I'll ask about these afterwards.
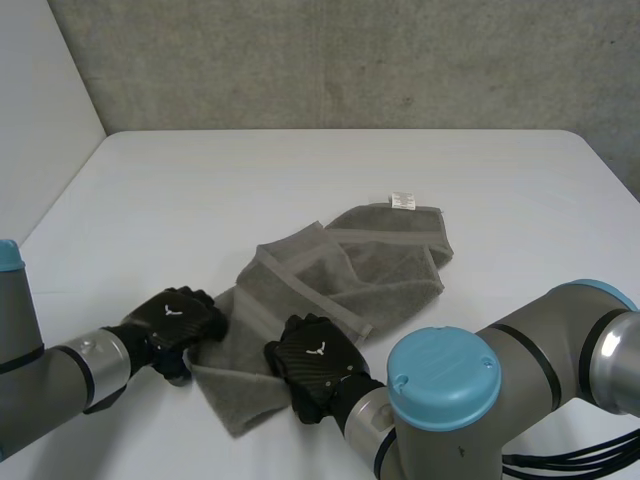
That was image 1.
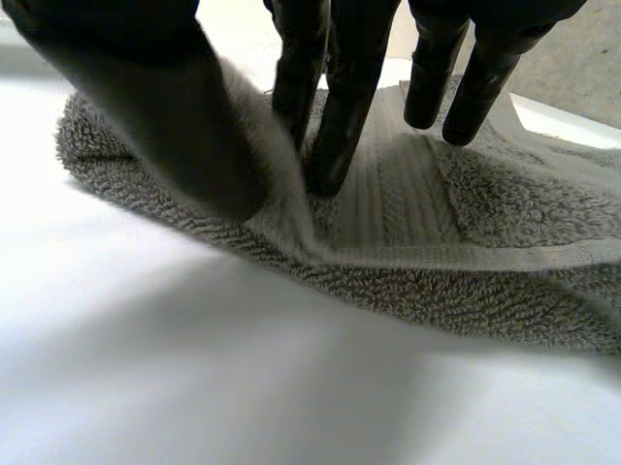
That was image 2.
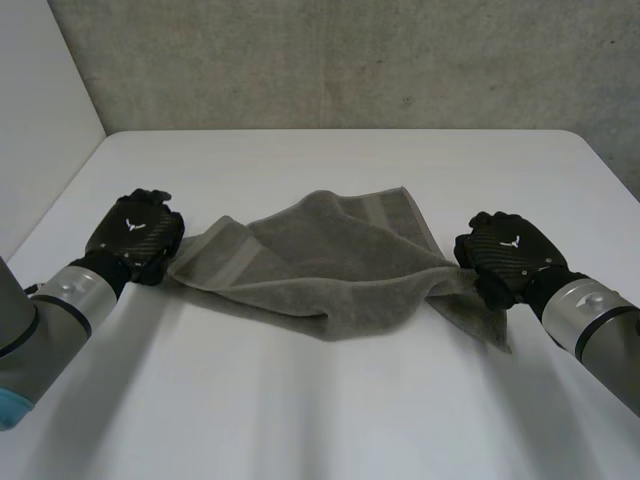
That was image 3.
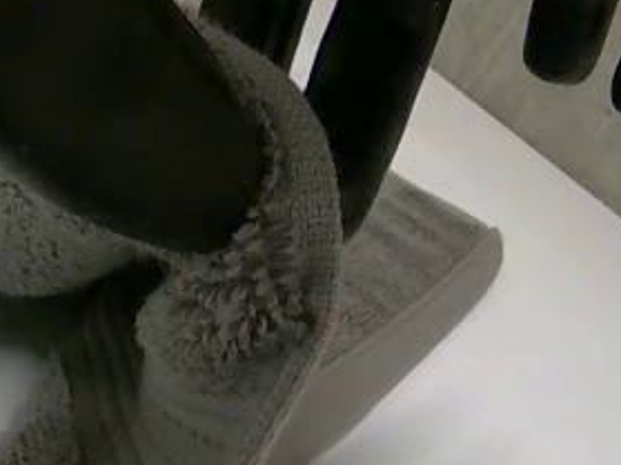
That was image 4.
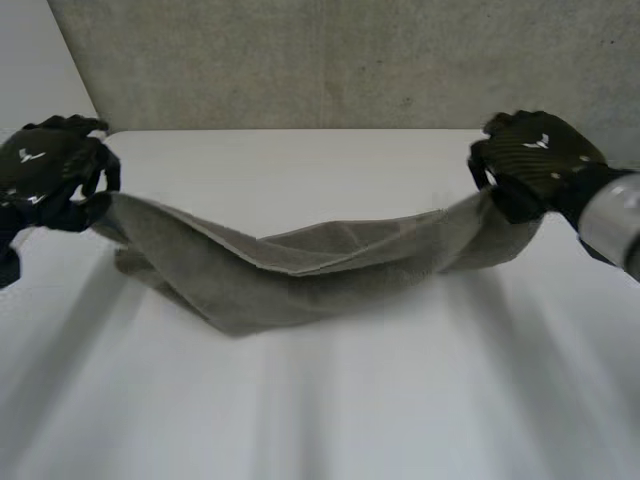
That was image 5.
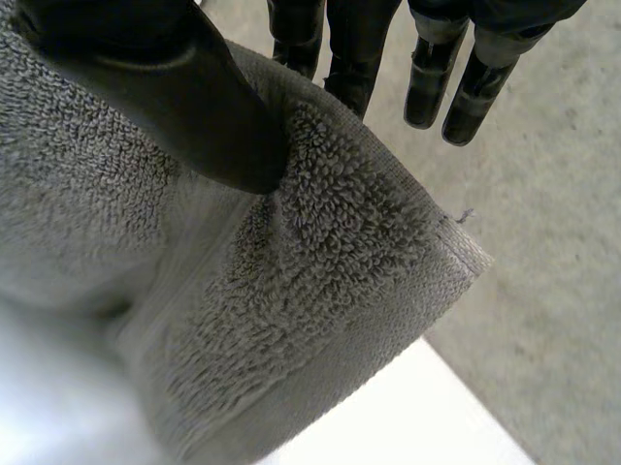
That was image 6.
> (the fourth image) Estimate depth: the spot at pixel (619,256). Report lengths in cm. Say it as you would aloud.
sixty centimetres
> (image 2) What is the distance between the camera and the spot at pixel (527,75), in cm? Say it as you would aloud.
seventy-one centimetres
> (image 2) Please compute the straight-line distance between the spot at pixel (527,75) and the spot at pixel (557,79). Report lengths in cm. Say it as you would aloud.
six centimetres
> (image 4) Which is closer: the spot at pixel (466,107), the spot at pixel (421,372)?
the spot at pixel (421,372)
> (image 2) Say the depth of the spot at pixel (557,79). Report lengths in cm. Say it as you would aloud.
sixty-seven centimetres
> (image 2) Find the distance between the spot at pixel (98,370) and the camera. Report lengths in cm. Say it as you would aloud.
thirteen centimetres
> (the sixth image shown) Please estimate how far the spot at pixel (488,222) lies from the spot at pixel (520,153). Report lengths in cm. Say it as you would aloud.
eleven centimetres
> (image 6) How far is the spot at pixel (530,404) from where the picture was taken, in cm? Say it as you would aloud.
fifty-eight centimetres
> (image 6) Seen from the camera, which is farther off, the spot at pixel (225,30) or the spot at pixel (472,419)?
the spot at pixel (225,30)
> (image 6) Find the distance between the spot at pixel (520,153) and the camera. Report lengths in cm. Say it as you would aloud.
fifty-eight centimetres
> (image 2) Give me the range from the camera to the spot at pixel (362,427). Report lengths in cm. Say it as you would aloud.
thirteen centimetres
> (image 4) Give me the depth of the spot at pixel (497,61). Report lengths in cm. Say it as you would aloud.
seventy-three centimetres
